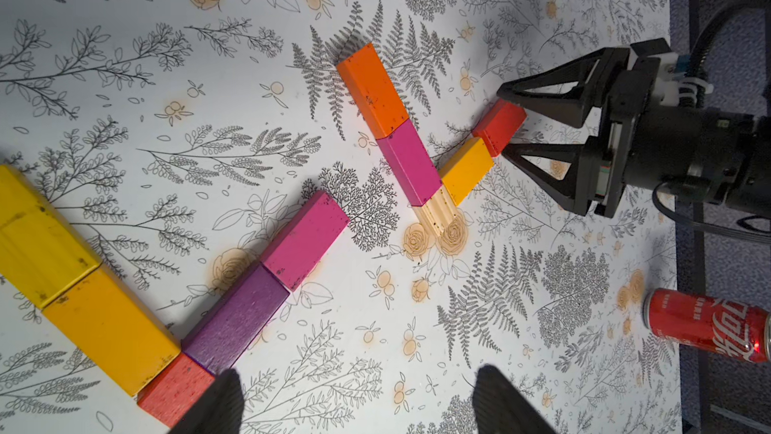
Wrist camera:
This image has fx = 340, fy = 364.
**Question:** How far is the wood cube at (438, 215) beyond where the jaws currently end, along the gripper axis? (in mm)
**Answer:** 182 mm.

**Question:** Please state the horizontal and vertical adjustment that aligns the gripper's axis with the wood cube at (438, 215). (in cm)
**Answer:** Right: 6.9 cm / down: 6.0 cm.

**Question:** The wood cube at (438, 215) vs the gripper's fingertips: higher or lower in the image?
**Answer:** Higher.

